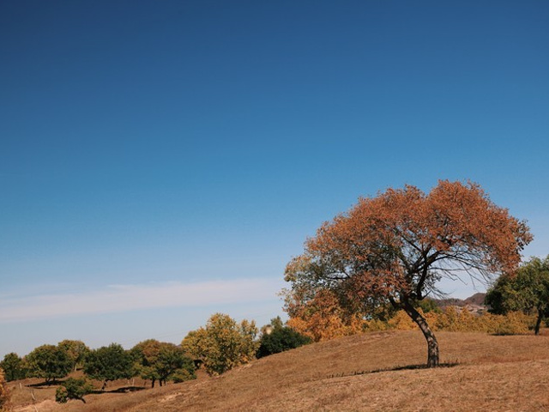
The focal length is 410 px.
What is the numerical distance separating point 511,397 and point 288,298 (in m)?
17.8

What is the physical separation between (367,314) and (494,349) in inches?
748

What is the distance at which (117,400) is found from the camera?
53.2m

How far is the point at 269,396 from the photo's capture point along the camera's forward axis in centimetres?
3115

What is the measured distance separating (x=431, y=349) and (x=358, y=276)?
8.01 meters

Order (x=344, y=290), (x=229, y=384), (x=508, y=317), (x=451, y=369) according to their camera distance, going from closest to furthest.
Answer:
(x=451, y=369) → (x=344, y=290) → (x=229, y=384) → (x=508, y=317)

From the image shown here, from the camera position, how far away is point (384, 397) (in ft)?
71.9

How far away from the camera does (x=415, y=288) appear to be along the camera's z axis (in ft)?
102

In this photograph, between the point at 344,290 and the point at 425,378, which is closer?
the point at 425,378

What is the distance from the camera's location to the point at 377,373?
3086cm

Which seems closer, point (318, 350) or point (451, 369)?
point (451, 369)

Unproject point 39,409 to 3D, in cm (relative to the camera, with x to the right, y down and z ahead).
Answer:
(-4494, 3896, 7926)

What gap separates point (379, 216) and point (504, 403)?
47.4ft

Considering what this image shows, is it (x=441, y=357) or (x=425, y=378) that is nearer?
(x=425, y=378)

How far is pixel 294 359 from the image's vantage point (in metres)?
56.8

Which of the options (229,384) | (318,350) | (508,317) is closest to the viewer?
(229,384)

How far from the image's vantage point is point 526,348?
41082mm

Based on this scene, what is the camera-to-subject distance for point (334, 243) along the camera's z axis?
1211 inches

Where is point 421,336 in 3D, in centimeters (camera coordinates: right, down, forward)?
(2049, 1811, 5733)

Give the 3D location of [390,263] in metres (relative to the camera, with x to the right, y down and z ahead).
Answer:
(8.37, 4.12, 29.65)

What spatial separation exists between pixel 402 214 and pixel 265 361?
3870 centimetres

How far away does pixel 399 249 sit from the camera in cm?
2987

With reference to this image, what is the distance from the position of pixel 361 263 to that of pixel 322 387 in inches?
360
